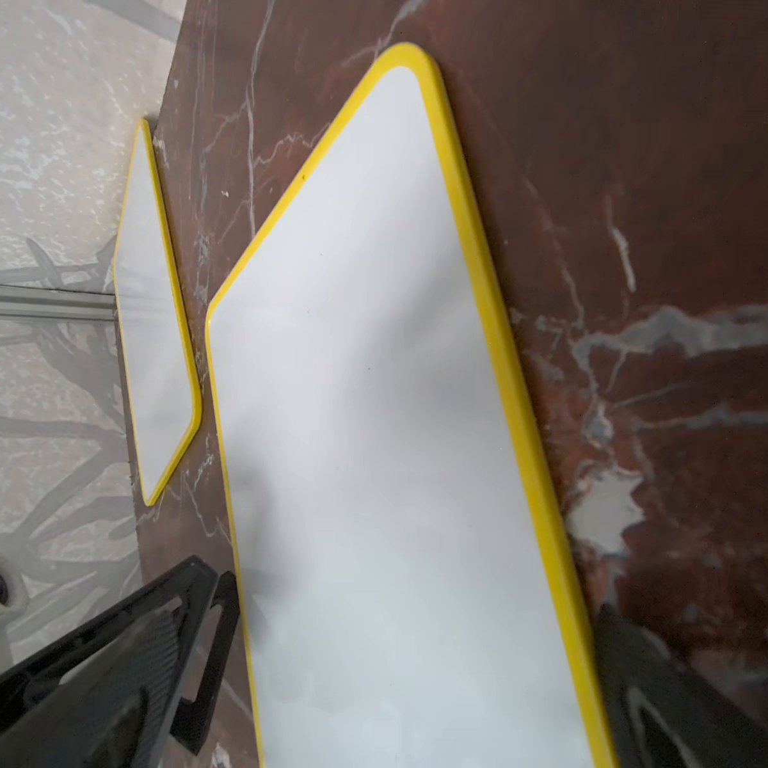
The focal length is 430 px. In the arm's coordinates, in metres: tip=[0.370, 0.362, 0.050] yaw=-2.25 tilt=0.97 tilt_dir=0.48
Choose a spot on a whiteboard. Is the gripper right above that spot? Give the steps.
Whiteboard: at (158, 358)
Going straight down, the gripper lands at: (488, 578)
Offset right in the image ≈ -0.354 m
Offset up in the image ≈ 0.037 m
Image right, in the arm's axes = (cos(yaw), sin(yaw)) = (cos(-2.25), sin(-2.25)) = (-0.628, -0.778)
Image up, in the arm's axes = (-sin(yaw), cos(yaw)) = (0.778, -0.628)
Move = offset right · image right + offset up · image up = -0.354 · (-0.628, -0.778) + 0.037 · (0.778, -0.628) = (0.251, 0.252) m
Goal = tip + move = (0.370, 0.362) + (0.251, 0.252) = (0.621, 0.614) m
Length of the move = √(0.251² + 0.252²) = 0.356 m
Lined up (within 0.02 m)? 0.356 ≥ 0.02, so no
